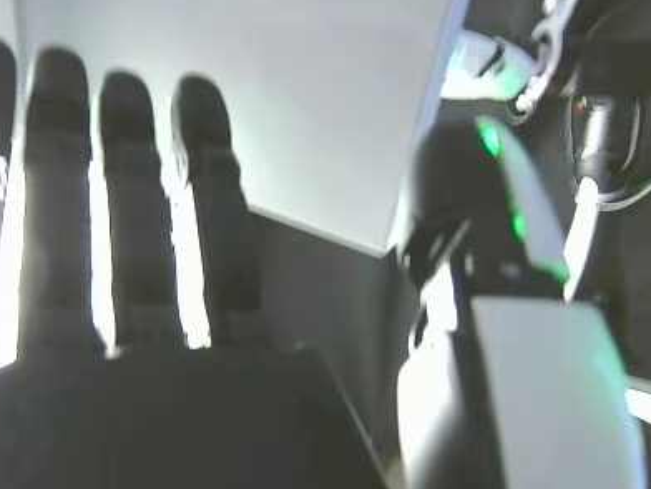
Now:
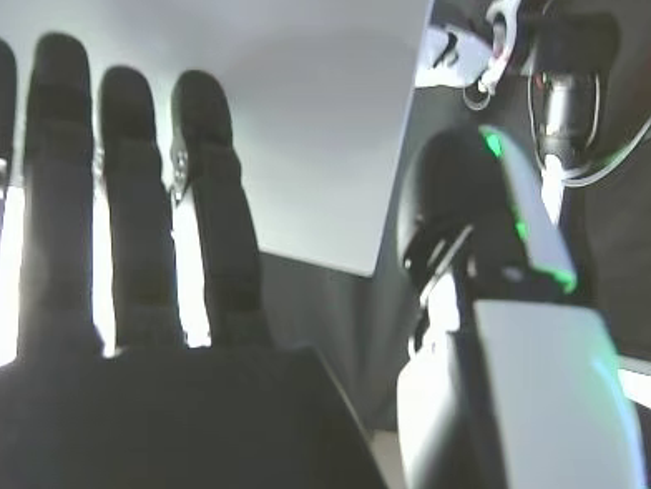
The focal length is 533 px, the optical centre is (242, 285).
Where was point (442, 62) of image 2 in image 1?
[486, 72]
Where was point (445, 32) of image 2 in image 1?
[493, 43]
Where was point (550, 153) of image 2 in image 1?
[586, 176]
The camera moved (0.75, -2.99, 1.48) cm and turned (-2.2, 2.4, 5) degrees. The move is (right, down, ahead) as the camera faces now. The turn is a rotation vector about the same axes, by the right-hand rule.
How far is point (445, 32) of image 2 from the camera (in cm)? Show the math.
Match in image 1: (493, 43)
Lens distortion: too large to triangulate
Depth by eye ≈ 40.3 cm
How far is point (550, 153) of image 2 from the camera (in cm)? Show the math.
Match in image 1: (586, 176)
Lens distortion: too large to triangulate
Depth by eye ≈ 50.4 cm
